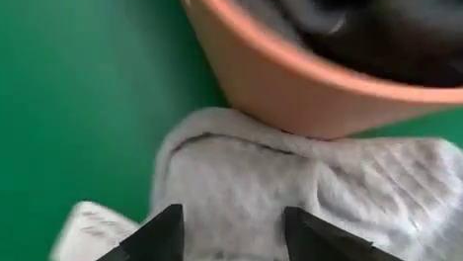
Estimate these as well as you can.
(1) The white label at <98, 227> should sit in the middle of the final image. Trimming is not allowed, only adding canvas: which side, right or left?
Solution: Left.
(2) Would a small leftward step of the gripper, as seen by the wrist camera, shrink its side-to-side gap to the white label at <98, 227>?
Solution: Yes.
